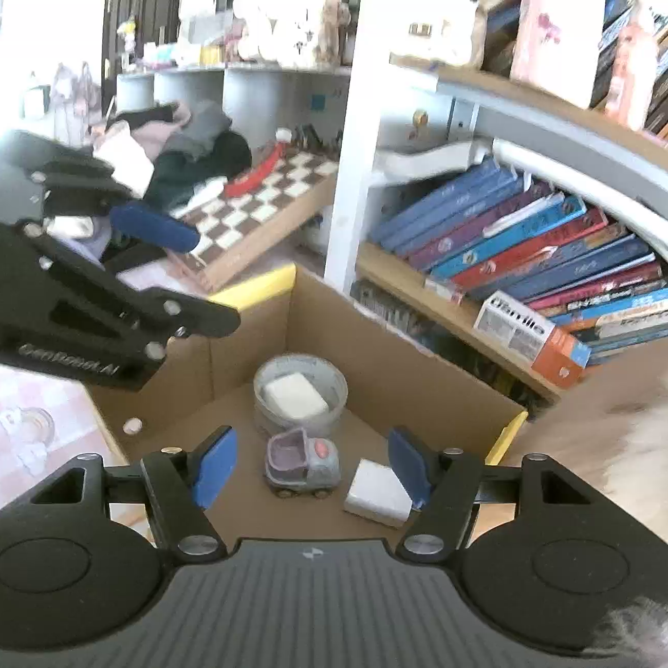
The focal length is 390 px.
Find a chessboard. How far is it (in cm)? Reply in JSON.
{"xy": [239, 228], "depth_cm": 48.8}
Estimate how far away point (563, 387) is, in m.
0.364
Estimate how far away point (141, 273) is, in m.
0.522
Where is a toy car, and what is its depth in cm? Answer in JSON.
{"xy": [301, 465], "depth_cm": 27.1}
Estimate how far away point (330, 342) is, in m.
0.343
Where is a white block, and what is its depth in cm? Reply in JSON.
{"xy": [378, 497], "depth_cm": 27.0}
